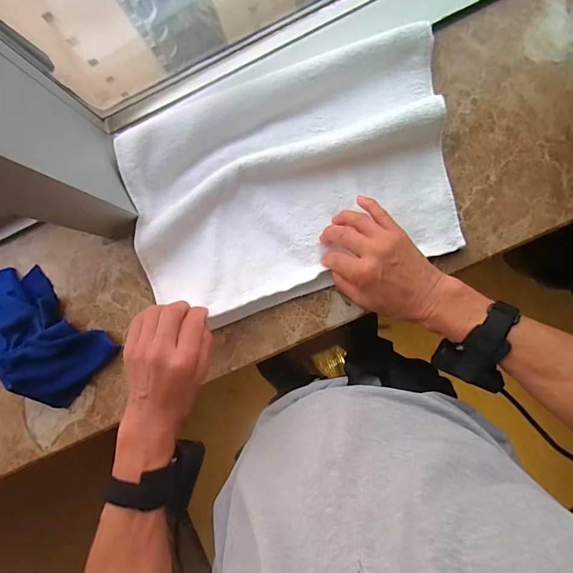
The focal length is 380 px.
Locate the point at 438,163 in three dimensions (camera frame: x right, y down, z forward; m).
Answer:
(0.179, -0.145, 0.446)

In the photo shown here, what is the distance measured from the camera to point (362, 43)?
0.433m

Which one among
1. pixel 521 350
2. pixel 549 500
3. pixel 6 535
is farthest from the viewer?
pixel 6 535

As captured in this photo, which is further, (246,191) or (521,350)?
(246,191)

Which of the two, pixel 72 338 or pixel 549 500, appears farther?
pixel 72 338

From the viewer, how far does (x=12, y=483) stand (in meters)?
0.731

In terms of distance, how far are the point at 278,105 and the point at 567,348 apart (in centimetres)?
38.9

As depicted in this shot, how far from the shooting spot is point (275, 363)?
1.271 meters

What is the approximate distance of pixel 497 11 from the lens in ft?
1.460

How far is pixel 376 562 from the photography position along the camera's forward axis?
20.4 centimetres

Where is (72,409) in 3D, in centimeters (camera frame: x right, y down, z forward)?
(-27.4, 15.8, 48.3)

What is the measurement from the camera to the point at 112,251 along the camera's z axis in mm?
493

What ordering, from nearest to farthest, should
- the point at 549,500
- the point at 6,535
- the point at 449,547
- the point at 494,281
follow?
the point at 449,547
the point at 549,500
the point at 6,535
the point at 494,281

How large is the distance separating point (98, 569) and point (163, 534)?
0.057 m

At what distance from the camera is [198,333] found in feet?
1.281

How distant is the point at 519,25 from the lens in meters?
0.443

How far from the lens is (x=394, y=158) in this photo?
17.72 inches

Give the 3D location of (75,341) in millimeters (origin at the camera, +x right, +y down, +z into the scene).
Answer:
(-259, 68, 461)

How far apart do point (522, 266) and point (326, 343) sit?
67.8 cm

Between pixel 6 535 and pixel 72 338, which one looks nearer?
pixel 72 338

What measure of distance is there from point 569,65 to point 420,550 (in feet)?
1.740

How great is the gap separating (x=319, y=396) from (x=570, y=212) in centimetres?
35.9

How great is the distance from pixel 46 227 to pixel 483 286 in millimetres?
1248
